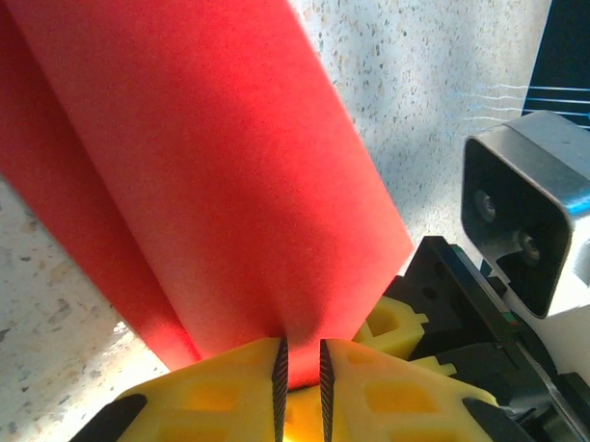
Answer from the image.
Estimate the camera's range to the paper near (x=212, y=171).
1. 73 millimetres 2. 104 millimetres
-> 1. 73 millimetres
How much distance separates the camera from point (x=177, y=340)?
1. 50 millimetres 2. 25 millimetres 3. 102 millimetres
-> 3. 102 millimetres
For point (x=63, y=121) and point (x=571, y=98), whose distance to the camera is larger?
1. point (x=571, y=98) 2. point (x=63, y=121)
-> 1. point (x=571, y=98)
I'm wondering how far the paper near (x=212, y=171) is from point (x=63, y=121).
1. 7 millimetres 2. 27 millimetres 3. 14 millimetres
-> 2. 27 millimetres
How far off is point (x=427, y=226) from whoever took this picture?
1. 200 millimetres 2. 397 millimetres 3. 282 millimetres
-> 3. 282 millimetres
